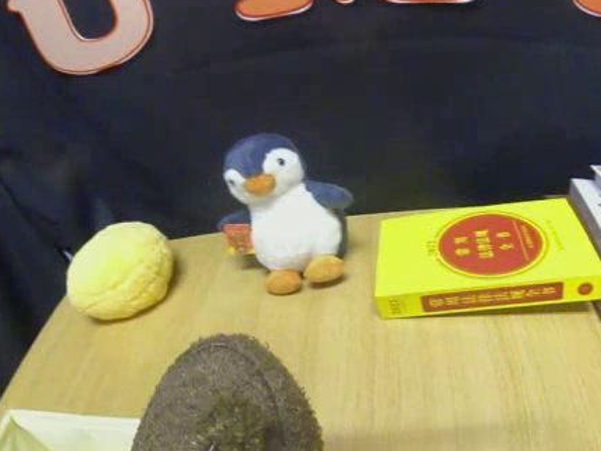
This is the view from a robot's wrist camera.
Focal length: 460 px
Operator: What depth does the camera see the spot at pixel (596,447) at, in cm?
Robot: 30
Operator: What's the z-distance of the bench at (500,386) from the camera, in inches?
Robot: 15
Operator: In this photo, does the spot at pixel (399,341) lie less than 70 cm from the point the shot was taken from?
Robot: Yep
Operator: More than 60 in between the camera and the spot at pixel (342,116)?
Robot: Nope
